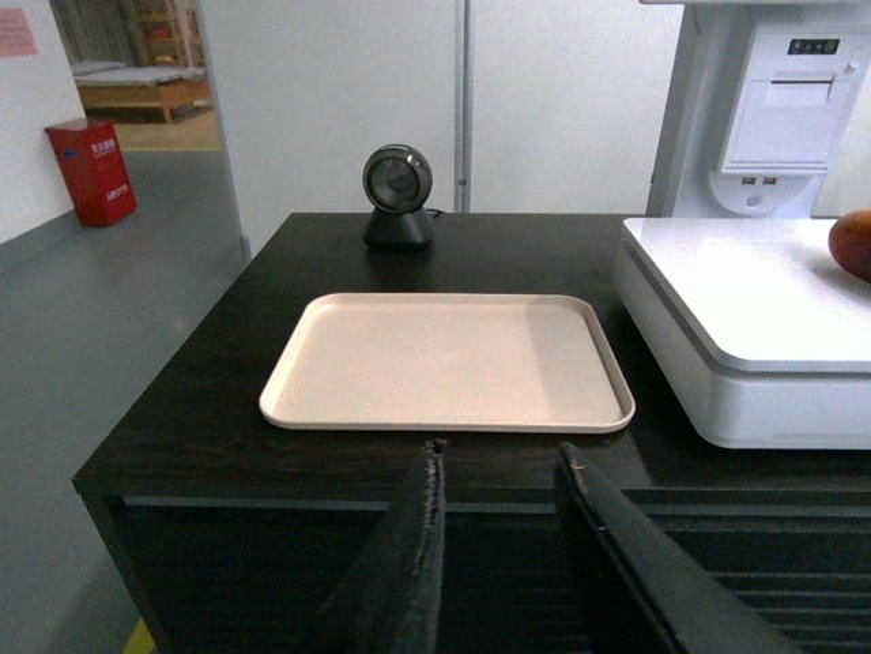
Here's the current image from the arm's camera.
1. What's the lateral misalignment of the tray at (x=451, y=360) relative to the jaws? Use cm. Format: JSON Positive means left.
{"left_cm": 0.5}
2. I need the approach-axis distance from the fingertips to the tray at (x=451, y=360). Use cm. Format: JSON
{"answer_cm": 35.7}
